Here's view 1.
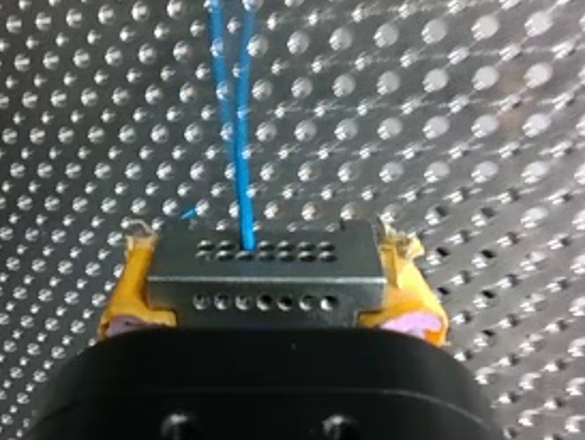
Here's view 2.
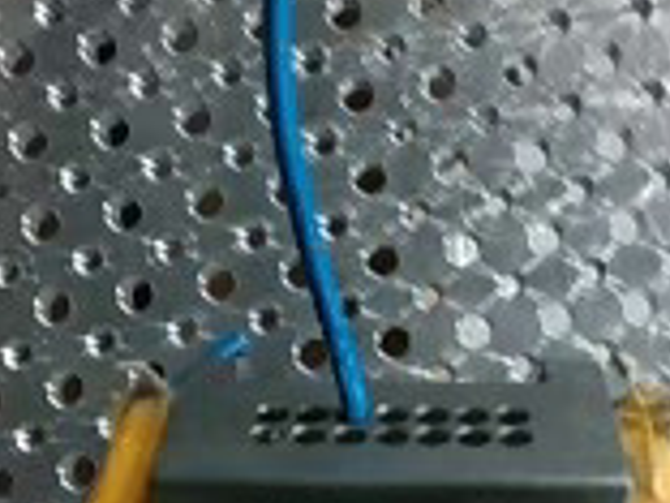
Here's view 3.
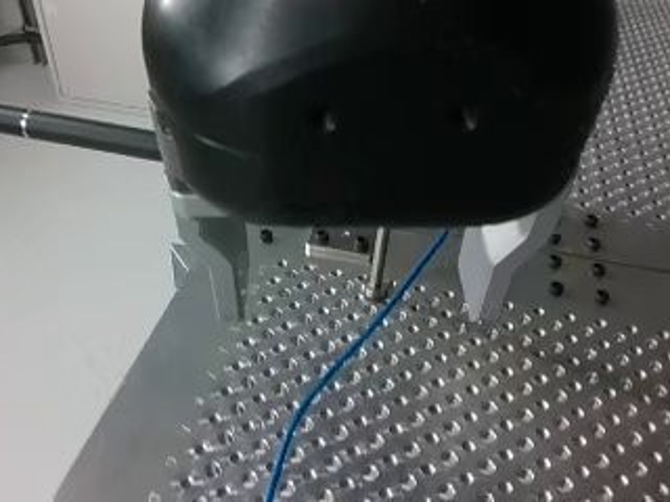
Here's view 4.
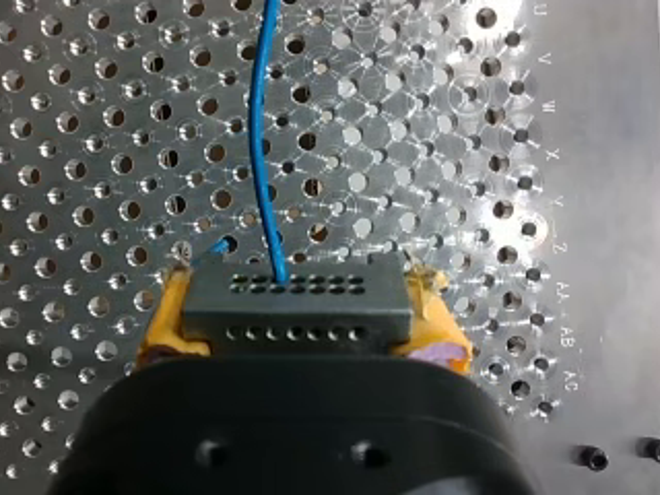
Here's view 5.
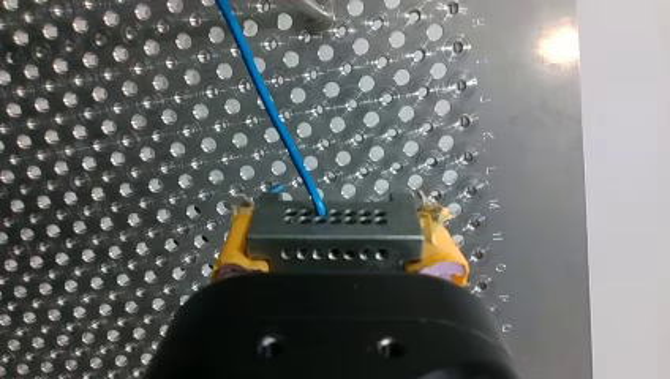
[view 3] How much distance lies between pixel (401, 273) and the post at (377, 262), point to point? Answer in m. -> Approx. 0.042 metres.
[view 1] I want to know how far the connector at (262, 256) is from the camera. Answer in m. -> Approx. 0.120 metres.
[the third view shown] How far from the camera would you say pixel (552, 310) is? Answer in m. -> Approx. 0.441 metres.
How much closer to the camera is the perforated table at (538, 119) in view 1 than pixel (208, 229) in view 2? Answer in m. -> 0.044 metres.
